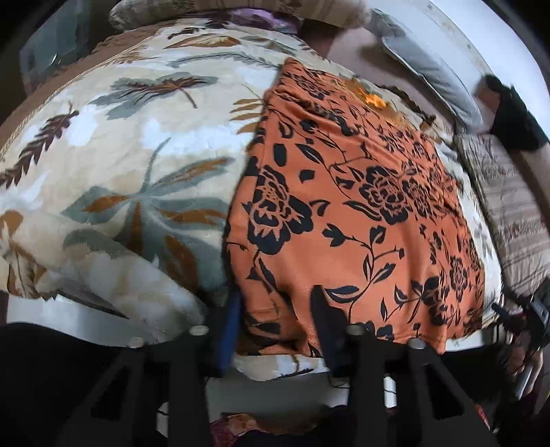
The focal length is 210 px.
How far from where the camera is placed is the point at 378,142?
259mm

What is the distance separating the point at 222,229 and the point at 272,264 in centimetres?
4.0

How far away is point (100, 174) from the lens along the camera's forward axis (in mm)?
119

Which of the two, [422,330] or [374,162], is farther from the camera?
[374,162]

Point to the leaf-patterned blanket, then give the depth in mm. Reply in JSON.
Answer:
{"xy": [120, 172], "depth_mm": 126}

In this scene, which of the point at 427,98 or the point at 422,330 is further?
the point at 427,98

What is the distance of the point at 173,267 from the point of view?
0.116 metres

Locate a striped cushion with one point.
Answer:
(516, 213)

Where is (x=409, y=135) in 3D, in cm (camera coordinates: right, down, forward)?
(30.4, -22.6, 36.2)

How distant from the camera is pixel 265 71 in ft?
0.932

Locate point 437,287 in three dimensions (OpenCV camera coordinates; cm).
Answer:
(17.2, 5.4, 16.8)

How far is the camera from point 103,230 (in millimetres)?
106

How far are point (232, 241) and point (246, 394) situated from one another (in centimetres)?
51.5

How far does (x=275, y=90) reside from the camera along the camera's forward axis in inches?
9.11

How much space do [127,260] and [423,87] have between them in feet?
3.015

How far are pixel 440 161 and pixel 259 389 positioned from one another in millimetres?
754

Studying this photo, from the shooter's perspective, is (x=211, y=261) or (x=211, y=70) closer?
(x=211, y=261)

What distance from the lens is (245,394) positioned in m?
0.436

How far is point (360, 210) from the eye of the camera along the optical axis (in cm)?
18.6

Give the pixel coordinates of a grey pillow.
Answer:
(430, 79)
